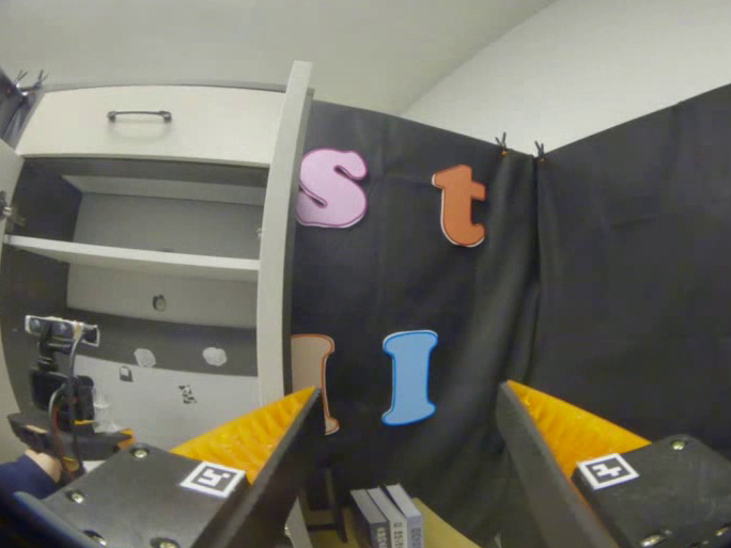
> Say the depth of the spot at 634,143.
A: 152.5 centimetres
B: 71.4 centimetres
B
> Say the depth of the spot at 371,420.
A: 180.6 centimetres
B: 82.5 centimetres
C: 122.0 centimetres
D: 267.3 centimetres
B
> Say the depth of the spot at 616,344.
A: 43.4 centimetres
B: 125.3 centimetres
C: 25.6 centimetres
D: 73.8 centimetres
D
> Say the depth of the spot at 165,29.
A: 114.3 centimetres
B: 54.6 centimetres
A
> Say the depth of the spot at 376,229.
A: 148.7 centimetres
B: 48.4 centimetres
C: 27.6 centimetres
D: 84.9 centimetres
D
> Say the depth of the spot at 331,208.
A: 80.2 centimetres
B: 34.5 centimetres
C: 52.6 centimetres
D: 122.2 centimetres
A
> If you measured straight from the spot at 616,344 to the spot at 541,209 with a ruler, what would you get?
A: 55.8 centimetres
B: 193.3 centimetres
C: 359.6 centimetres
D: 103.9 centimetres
A
